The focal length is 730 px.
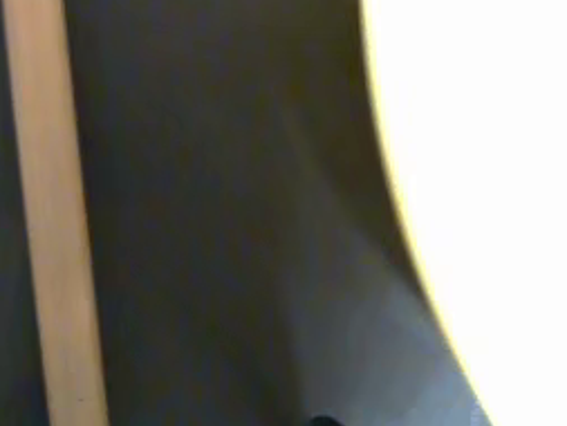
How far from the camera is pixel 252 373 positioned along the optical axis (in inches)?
4.03

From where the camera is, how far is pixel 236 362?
10.2 centimetres

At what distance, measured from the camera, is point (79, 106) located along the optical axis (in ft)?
0.302

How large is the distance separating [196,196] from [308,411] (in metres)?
0.034

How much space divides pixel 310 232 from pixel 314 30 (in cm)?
2.7

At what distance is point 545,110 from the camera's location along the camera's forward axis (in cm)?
10.4

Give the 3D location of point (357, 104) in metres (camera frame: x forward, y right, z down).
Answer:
(0.103, 0.009, -0.015)

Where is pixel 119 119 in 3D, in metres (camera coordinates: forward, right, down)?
(0.094, -0.022, -0.012)

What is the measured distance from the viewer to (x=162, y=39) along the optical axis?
0.096 meters

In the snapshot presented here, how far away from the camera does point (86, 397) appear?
0.091m

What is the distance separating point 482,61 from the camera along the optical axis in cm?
10.1

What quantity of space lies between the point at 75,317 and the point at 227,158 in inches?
1.16

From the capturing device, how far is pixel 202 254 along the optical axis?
0.326 feet

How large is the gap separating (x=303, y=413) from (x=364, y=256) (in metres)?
0.023

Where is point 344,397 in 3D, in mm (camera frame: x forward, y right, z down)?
(106, 8, 26)

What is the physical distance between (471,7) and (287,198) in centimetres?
3.4

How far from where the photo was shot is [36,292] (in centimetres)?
8.8
